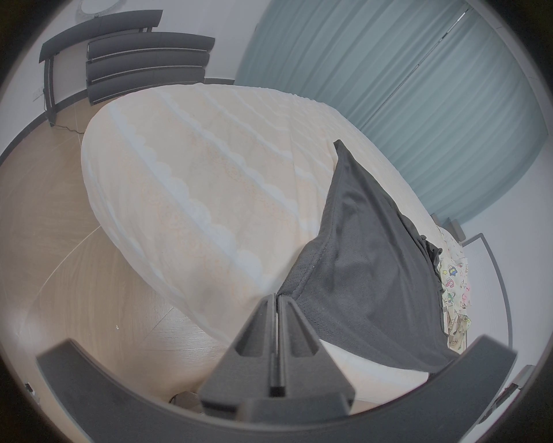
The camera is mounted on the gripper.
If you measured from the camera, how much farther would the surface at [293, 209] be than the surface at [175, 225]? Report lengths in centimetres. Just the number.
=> 6.0
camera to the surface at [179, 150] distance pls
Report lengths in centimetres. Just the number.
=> 12.9
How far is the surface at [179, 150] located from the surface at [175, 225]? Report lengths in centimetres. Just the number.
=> 8.4
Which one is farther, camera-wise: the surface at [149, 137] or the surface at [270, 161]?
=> surface at [270, 161]
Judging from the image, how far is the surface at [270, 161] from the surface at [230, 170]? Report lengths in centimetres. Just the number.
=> 6.3
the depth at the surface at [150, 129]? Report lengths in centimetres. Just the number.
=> 12.3
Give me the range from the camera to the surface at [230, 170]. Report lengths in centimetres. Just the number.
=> 14.8
